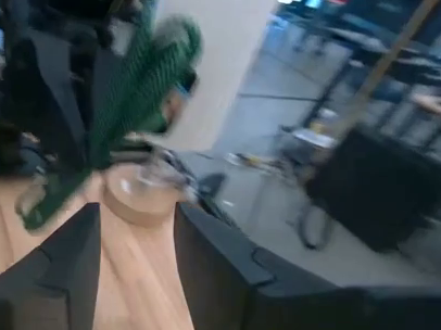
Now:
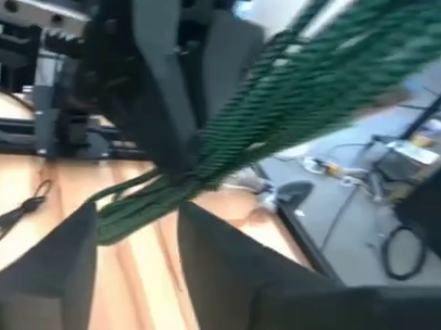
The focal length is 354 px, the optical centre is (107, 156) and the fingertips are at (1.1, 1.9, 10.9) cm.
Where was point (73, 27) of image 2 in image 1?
out of view
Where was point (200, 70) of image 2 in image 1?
[90, 90]
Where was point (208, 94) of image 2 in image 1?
[94, 107]
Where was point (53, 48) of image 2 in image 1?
out of view
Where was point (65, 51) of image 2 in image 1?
out of view
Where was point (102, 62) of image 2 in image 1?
[16, 90]
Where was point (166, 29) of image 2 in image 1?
[61, 64]
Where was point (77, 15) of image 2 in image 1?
out of view
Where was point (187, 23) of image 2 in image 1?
[81, 56]
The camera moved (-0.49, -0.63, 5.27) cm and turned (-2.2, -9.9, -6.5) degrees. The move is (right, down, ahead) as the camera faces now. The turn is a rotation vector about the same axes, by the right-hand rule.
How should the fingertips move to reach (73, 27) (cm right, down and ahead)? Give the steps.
In image 1: out of view, so can't triangulate
Depth ≈ 15.7 cm
Right of the camera = (x - centre x) · depth / focal length = (73 - 107) · 15.7 / 354 = -1.5 cm
Down from the camera = (y - centre y) · depth / focal length = (27 - 156) · 15.7 / 354 = -5.7 cm
From the fingertips = (right, down, depth) - fingertips = (-1.5, -5.7, 15.7) - (1.1, 1.9, 10.9) = (-2.6, -7.6, 4.8) cm
Would closing now pinch that exact spot? no
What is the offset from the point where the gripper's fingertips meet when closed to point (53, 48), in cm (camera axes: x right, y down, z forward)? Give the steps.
In image 1: out of view, so can't triangulate
Depth ≈ 16.9 cm
Right of the camera = (x - centre x) · depth / focal length = (53 - 107) · 16.9 / 354 = -2.6 cm
Down from the camera = (y - centre y) · depth / focal length = (48 - 156) · 16.9 / 354 = -5.2 cm
From the fingertips = (right, down, depth) - fingertips = (-2.6, -5.2, 16.9) - (1.1, 1.9, 10.9) = (-3.7, -7.1, 6.0) cm
Would closing now pinch that exact spot? no
